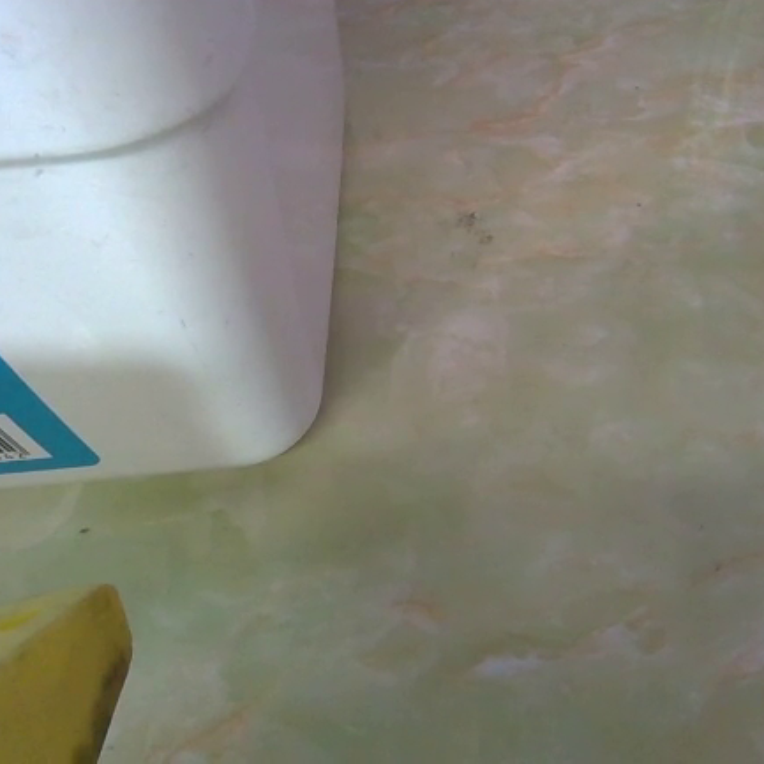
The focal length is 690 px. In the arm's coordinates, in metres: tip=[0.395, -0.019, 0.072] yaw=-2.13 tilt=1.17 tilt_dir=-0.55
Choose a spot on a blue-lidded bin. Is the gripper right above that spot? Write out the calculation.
Blue-lidded bin: at (97, 184)
Spot straight below the gripper: (483, 724)
Gap right in the picture ≈ -0.049 m
Gap up in the picture ≈ 0.047 m
Picture right, in the arm's axes = (cos(yaw), sin(yaw)) = (cos(-2.13), sin(-2.13)) = (-0.531, -0.848)
Picture up, in the arm's axes = (-sin(yaw), cos(yaw)) = (0.848, -0.531)
Move = gap right × picture right + gap up × picture up = -0.049 × (-0.531, -0.848) + 0.047 × (0.848, -0.531) = (0.066, 0.017) m
Target = tip + move = (0.395, -0.019) + (0.066, 0.017) = (0.461, -0.002) m
Length of the move = √(0.066² + 0.017²) = 0.068 m
Lined up (within 0.02 m)? 0.068 ≥ 0.02, so no
